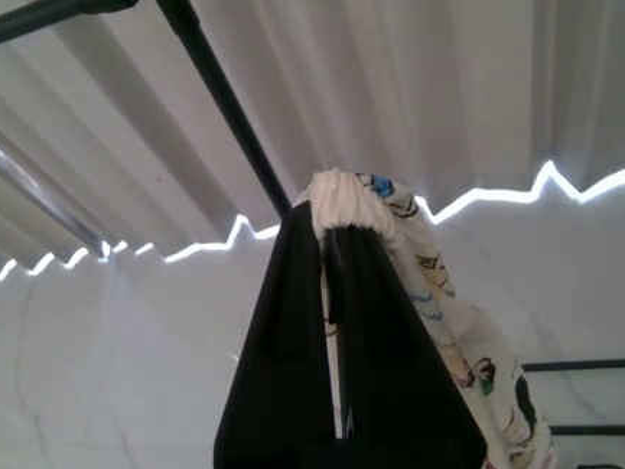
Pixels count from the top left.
<question>depth from camera for the point at x=5, y=439
Roughly is fine.</question>
<answer>About 1.5 meters.</answer>
<question>What depth does the camera see the point at x=570, y=420 at? Roughly is fine.</question>
<answer>About 1.1 meters.</answer>
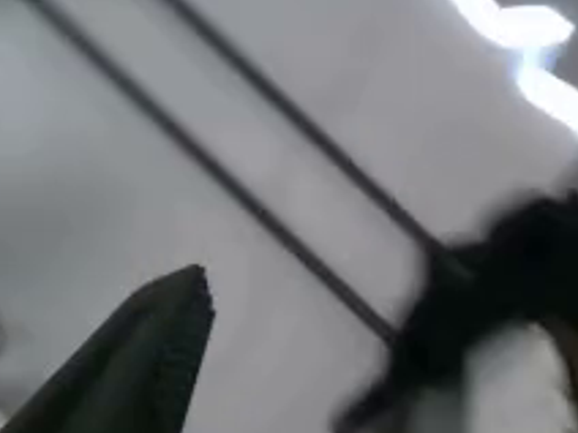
<question>depth from camera for the point at x=298, y=42
Roughly is fine.</question>
<answer>About 1.3 meters.</answer>
<question>What depth does the camera see the point at x=74, y=235 at? Roughly is fine.</question>
<answer>About 1.1 meters.</answer>
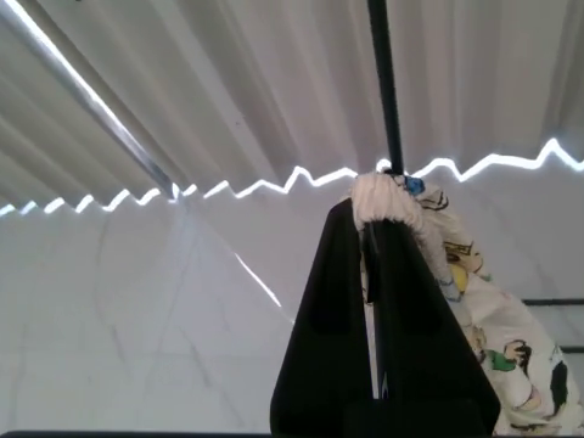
<question>depth from camera for the point at x=71, y=158
Roughly is fine.</question>
<answer>About 1.7 meters.</answer>
<question>What depth does the camera see the point at x=218, y=79 at? Roughly is fine.</question>
<answer>About 1.2 meters.</answer>
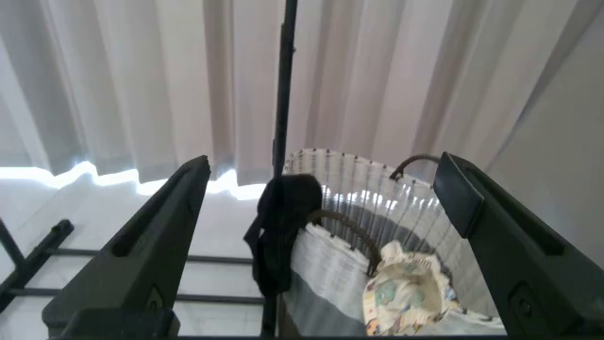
<question>depth from camera for the point at x=155, y=127
Roughly is fine.</question>
<answer>About 1.2 meters.</answer>
<question>What depth does the camera see the point at x=533, y=57 at? Roughly is fine.</question>
<answer>About 1.1 meters.</answer>
